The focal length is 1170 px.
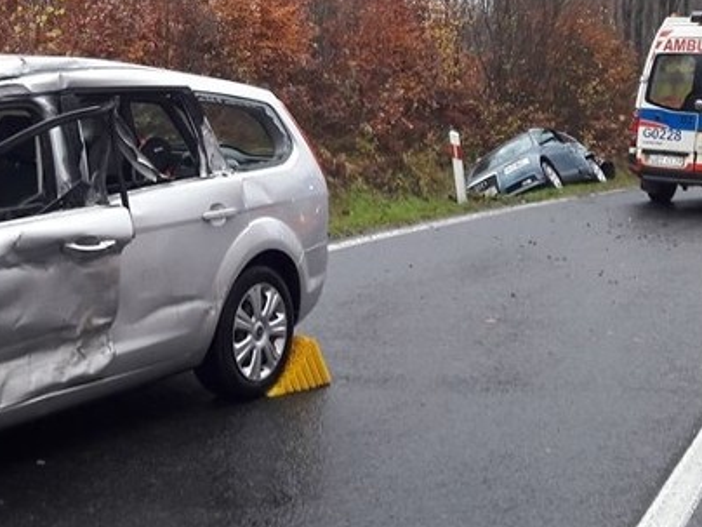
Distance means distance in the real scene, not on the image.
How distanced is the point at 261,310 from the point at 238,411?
549mm

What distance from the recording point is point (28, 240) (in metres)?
4.59

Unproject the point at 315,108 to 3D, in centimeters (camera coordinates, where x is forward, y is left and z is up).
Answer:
(2100, 64, 279)

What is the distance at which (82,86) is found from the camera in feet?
17.0

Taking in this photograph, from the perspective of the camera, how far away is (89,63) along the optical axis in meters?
5.46

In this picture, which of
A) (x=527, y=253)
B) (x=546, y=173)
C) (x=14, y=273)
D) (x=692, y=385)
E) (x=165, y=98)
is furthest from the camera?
(x=546, y=173)

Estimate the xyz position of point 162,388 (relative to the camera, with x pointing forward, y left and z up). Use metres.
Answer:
(6.39, 1.04, -0.69)

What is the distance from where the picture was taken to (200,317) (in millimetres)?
5661

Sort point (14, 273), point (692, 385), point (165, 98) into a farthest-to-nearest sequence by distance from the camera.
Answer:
point (692, 385), point (165, 98), point (14, 273)

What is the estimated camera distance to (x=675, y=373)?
7.27m

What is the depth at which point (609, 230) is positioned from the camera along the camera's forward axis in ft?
48.0

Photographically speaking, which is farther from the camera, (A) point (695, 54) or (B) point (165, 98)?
(A) point (695, 54)

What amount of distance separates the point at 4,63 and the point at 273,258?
74.9 inches

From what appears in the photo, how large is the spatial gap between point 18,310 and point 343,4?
65.8ft

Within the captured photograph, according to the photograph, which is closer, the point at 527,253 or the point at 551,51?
the point at 527,253

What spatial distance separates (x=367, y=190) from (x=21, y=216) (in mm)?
13824

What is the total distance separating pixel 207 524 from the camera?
450 centimetres

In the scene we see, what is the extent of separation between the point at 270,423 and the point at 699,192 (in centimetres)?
1641

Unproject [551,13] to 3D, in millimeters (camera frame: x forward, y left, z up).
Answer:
(26240, -4424, 5555)

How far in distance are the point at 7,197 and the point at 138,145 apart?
959 mm

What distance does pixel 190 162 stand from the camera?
19.1 feet

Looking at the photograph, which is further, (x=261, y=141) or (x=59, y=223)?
(x=261, y=141)

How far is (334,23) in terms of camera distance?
23076 mm
